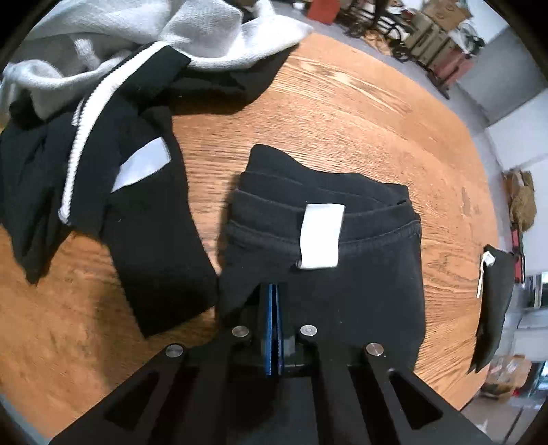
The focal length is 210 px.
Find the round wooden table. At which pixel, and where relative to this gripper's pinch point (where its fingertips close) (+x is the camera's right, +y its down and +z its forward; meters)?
[342,119], offset (0.081, -0.166, 0.077)

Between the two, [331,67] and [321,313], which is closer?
[321,313]

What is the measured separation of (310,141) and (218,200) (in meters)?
0.106

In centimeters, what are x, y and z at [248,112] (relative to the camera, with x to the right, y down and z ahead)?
(-2.3, -11.7, 17.9)

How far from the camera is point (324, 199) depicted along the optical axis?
16.0cm

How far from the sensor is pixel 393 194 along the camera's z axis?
179 mm

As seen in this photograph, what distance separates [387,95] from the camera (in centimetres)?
25.1

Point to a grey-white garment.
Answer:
[154, 38]

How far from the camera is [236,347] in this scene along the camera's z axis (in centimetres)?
7.2

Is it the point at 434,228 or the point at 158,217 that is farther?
the point at 434,228

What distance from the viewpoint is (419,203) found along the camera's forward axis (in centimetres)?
20.8

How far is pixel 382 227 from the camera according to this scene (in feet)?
0.529

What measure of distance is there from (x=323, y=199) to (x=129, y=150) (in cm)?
15.7

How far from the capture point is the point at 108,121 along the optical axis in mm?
106

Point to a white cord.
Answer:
[480, 284]

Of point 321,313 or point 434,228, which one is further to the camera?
point 434,228

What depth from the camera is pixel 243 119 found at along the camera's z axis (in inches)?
6.90

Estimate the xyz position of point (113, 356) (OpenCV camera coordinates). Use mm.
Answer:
(-133, 104, 116)

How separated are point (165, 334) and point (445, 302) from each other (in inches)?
12.15

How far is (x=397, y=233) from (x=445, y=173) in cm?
21.3
